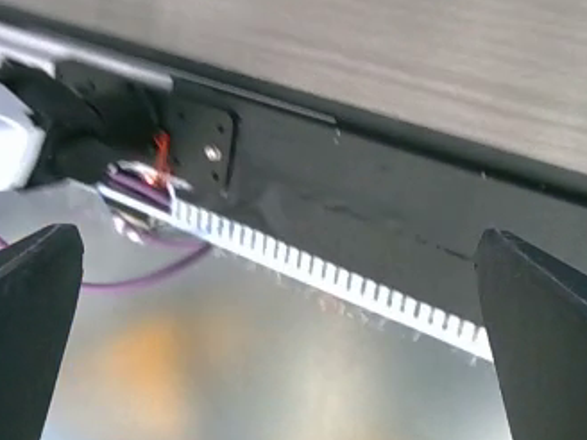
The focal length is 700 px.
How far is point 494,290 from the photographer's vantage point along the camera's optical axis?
5.55 inches

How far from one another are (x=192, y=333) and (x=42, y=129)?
252 mm

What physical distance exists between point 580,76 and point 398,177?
13.7 cm

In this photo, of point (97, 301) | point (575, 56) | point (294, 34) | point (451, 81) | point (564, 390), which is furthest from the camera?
point (97, 301)

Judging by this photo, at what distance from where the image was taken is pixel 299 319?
569 millimetres

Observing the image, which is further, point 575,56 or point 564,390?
point 575,56

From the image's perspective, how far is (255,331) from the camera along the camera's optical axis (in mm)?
599

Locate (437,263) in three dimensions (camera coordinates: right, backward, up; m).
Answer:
(0.100, -0.491, -0.030)

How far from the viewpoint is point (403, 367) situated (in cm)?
53.3

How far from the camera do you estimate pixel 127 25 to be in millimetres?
573

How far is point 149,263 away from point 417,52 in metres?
0.321

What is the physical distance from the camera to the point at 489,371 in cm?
49.7

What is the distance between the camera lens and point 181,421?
2.234 feet

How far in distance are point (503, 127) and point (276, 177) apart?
0.178m

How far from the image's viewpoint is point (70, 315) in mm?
149

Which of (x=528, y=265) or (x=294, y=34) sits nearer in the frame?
(x=528, y=265)

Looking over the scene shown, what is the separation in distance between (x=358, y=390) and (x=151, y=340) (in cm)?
21.6

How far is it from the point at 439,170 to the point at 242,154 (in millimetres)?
160

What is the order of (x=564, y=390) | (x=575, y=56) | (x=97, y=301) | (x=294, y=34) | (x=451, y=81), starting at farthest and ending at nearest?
(x=97, y=301) > (x=294, y=34) > (x=451, y=81) > (x=575, y=56) > (x=564, y=390)

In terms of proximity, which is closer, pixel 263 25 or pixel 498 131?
pixel 498 131

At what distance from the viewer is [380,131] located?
1.603 ft

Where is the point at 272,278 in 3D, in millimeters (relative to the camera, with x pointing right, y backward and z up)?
(-17, -571, -46)

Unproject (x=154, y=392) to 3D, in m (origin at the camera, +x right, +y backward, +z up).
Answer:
(-0.133, -0.688, -0.165)
